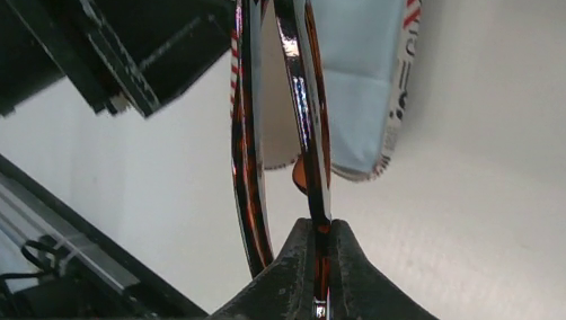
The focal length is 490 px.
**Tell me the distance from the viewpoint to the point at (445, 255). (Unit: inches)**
The depth is 10.5 in.

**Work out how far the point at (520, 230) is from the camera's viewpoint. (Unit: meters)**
Estimated at 0.237 m.

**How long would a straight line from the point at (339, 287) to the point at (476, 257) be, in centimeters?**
Close to 19.2 cm.

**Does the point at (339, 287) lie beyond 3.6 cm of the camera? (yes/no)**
Yes

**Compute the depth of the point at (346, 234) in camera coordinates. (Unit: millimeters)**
I'd estimate 125 mm.

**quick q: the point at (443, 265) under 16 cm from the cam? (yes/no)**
No

